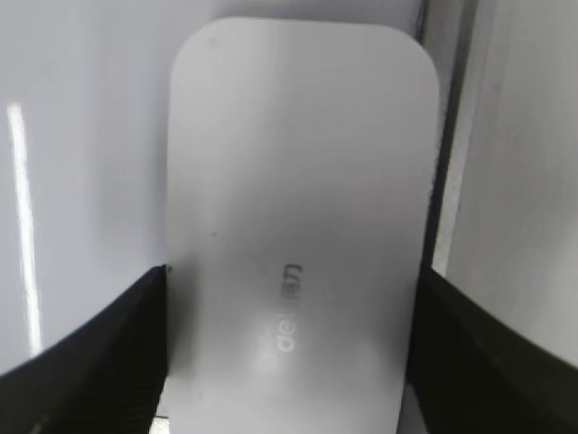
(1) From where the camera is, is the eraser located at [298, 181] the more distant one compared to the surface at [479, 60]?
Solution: no
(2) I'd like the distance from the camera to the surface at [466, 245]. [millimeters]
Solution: 143 millimeters
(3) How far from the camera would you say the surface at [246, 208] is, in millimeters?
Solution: 104 millimeters
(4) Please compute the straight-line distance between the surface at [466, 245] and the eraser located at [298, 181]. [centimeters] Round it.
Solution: 7 centimeters
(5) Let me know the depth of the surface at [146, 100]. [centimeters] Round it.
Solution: 13 centimeters
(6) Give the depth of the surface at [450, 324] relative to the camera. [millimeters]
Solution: 88 millimeters
